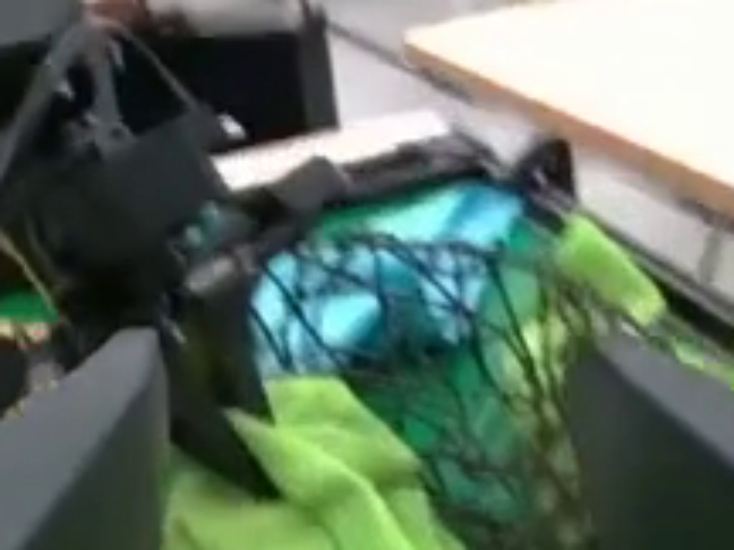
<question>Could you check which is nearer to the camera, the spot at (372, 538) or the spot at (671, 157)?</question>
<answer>The spot at (372, 538) is closer to the camera.</answer>
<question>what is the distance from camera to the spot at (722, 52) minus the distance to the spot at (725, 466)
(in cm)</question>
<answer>The gap is 97.0 cm.</answer>
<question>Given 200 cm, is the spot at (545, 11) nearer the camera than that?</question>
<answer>yes</answer>
